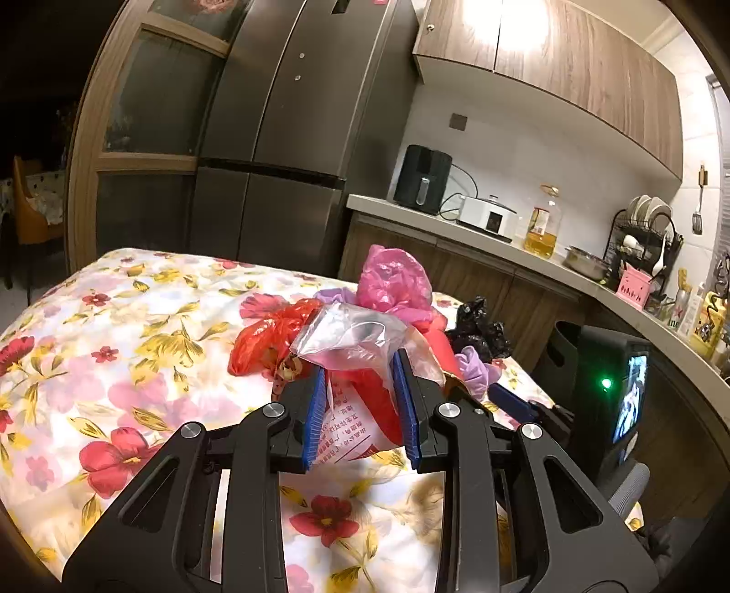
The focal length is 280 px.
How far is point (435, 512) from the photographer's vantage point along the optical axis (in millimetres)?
153

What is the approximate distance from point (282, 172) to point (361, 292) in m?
0.75

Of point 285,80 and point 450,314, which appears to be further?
point 285,80

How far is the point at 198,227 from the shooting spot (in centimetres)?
106.0

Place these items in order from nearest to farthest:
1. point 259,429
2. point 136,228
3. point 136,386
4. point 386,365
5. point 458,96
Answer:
point 259,429 → point 386,365 → point 136,386 → point 136,228 → point 458,96

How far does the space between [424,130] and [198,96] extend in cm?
117.2

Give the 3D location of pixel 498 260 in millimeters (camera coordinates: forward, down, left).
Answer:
(860, -103, -463)

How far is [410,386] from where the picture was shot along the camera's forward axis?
0.293 feet

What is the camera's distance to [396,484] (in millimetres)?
172

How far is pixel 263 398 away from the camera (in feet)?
0.70

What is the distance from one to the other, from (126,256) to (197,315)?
26.6 cm

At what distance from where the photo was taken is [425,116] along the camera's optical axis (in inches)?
49.94

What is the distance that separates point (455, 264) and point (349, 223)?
41.5cm

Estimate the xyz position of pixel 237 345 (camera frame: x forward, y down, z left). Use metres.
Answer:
(0.231, 0.049, 0.112)

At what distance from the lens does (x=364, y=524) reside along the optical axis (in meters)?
0.14

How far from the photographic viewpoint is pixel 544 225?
1.04 metres

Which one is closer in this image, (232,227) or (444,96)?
(232,227)
